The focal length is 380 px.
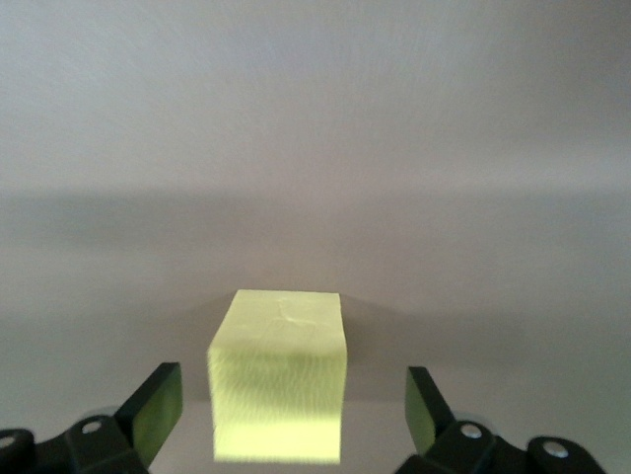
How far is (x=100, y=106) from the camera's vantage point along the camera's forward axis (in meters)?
0.191

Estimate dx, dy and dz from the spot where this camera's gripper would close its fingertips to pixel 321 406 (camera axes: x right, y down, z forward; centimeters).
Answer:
(1.2, 1.2, 0.7)

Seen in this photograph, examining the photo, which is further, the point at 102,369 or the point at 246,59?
the point at 102,369

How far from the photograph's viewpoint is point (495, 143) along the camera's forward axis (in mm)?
197

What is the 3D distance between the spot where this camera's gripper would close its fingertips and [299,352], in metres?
0.014

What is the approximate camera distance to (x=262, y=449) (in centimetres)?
17.8

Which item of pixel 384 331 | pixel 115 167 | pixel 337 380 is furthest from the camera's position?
pixel 384 331

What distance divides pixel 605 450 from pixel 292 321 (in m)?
0.238

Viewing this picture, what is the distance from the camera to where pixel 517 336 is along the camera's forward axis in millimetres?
229

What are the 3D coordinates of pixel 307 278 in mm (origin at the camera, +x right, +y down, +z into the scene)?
(-7, 22, 219)

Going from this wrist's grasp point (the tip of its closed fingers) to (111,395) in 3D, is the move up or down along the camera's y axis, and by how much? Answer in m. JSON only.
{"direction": "down", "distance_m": 0.036}

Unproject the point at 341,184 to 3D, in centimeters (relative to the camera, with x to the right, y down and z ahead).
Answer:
(1.2, -3.0, 20.3)

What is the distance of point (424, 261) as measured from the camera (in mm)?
215

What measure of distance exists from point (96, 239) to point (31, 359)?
9.4 centimetres

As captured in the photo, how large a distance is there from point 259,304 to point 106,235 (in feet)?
0.307

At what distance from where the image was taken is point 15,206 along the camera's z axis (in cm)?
20.6

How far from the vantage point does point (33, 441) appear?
0.101m

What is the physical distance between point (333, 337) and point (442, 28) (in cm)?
15.6

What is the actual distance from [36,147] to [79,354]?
0.123 metres

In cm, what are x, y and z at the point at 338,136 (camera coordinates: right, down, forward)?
(1.0, -5.3, 19.5)

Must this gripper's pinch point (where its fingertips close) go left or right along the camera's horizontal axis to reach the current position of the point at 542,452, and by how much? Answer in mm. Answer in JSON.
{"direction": "right", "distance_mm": 66}

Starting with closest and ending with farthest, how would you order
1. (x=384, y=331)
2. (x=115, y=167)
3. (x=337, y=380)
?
(x=337, y=380) < (x=115, y=167) < (x=384, y=331)

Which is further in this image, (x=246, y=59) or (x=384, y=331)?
(x=384, y=331)

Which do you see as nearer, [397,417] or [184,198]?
[184,198]

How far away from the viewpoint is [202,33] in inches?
7.14

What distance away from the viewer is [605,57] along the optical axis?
18.5cm

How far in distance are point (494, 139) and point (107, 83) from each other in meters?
0.197
